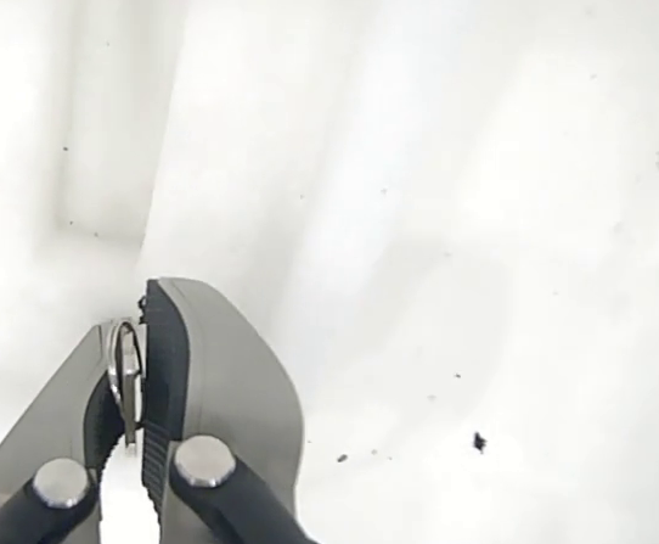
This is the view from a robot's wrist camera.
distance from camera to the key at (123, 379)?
0.103 m.
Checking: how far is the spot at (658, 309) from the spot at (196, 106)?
0.145 m.
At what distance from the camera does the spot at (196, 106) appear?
0.124 m.
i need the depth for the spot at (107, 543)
0.215 m.
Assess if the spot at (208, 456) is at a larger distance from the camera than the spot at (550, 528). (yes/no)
No.
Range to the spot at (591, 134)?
0.166 m.
